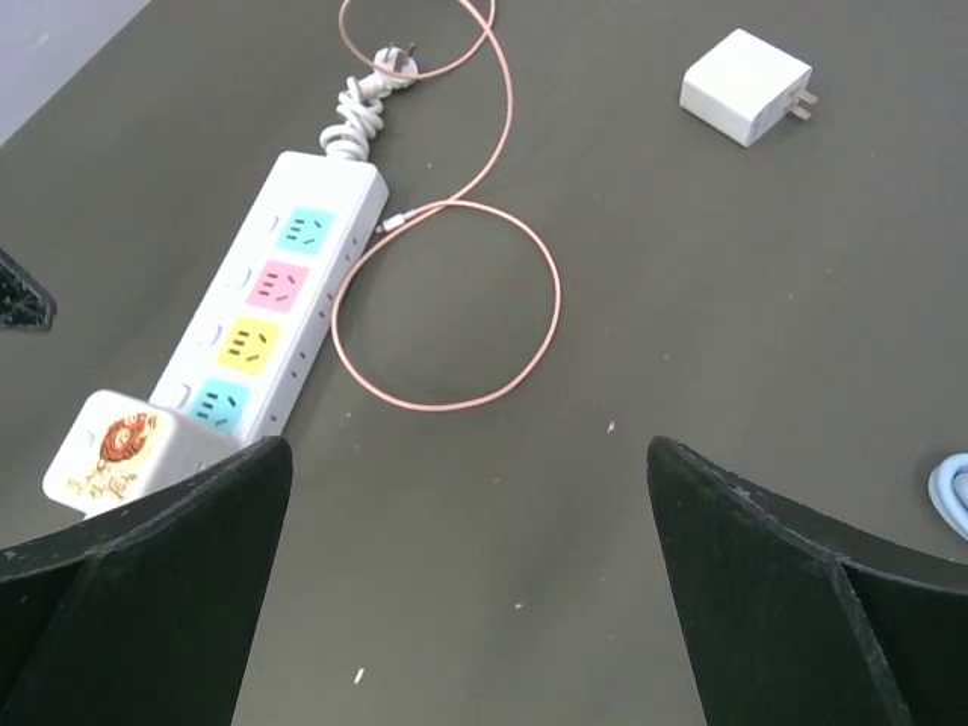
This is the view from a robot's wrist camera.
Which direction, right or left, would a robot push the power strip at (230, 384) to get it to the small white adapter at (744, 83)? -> right
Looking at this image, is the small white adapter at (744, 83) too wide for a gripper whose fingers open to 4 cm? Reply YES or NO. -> YES
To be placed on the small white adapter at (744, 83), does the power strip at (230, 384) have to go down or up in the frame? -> up
